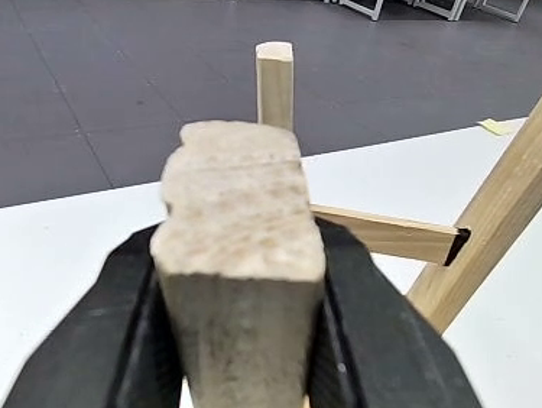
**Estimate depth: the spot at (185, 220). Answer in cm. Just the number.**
6.7

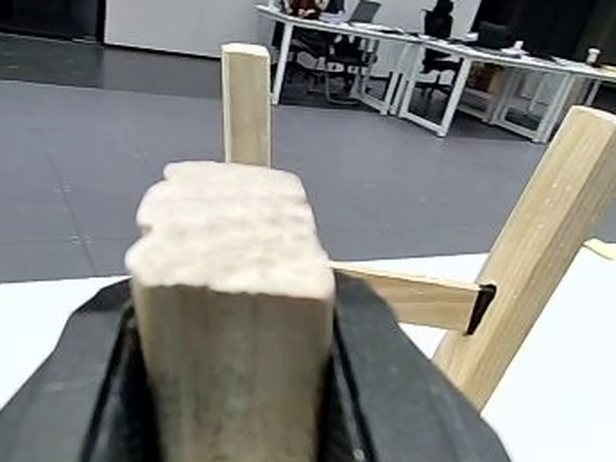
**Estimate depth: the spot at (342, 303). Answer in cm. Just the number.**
7.3

